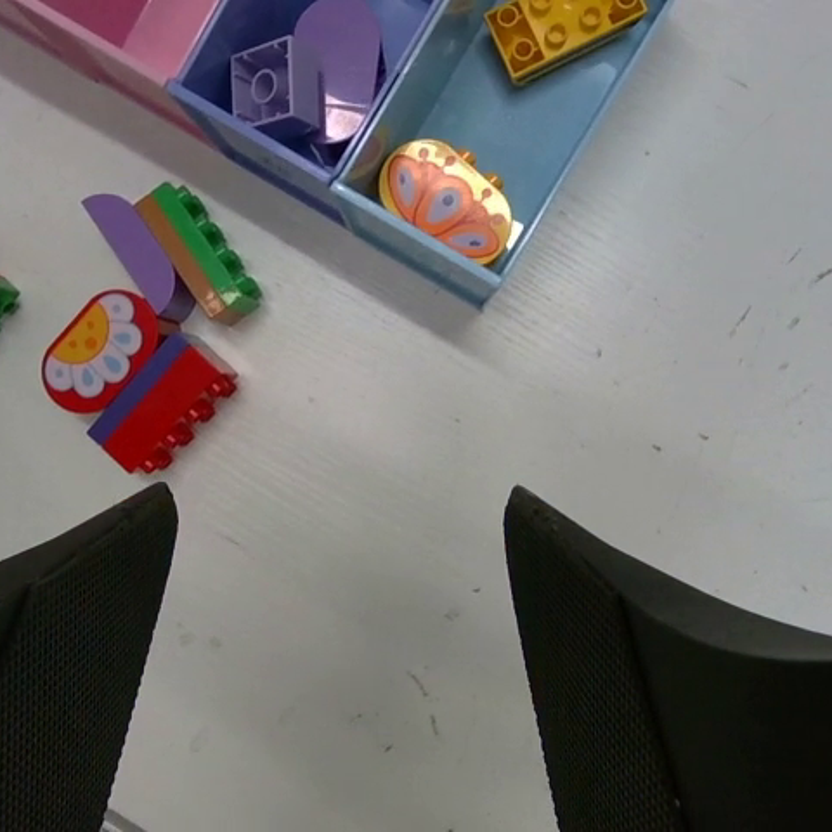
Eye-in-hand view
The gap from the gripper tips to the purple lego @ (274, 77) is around 20.5 cm.
